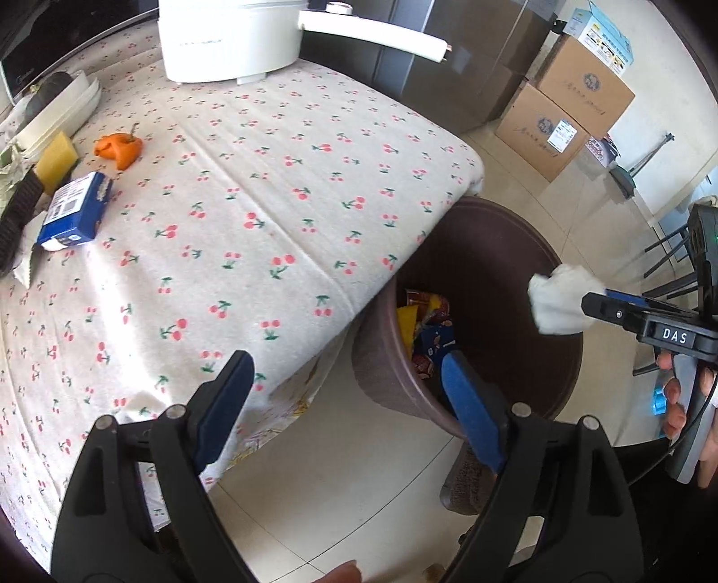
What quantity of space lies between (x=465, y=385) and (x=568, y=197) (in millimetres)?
1280

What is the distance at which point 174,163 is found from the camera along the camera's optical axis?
0.647 ft

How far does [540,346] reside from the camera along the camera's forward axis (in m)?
0.296

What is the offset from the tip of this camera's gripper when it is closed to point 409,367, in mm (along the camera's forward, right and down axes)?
(59, 45, 27)

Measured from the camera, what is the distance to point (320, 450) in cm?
39.8

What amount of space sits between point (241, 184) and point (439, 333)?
1.342ft

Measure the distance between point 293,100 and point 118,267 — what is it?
0.260 meters

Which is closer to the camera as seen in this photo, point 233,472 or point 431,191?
point 431,191

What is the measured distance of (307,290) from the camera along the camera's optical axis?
6.39 inches

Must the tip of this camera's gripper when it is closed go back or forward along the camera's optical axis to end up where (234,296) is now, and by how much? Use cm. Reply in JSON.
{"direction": "forward", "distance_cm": 2.3}

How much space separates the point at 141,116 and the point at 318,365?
0.387 meters

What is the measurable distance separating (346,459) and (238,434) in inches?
13.14

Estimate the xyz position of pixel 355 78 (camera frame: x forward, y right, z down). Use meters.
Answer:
(0.447, 0.017, -0.412)

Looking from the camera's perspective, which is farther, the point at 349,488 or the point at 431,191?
the point at 349,488

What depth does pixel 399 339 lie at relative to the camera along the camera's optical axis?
19.7cm

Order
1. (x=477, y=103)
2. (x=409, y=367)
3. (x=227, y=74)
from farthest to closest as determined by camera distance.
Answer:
(x=477, y=103), (x=227, y=74), (x=409, y=367)

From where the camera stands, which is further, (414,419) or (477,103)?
(477,103)

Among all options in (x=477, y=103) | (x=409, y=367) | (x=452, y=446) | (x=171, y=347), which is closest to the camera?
(x=171, y=347)

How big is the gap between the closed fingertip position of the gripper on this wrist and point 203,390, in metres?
0.071

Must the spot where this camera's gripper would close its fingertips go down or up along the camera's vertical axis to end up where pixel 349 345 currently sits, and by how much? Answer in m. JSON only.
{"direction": "down", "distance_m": 0.078}

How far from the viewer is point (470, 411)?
81 millimetres

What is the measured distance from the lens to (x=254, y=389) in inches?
5.28

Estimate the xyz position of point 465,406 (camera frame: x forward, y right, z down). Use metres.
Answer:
(0.085, 0.042, 0.044)

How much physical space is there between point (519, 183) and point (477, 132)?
272 millimetres

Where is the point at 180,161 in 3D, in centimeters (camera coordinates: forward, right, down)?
(19.9, -15.1, -10.9)

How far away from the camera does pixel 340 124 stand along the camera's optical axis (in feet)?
0.839

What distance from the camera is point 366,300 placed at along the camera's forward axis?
0.178m
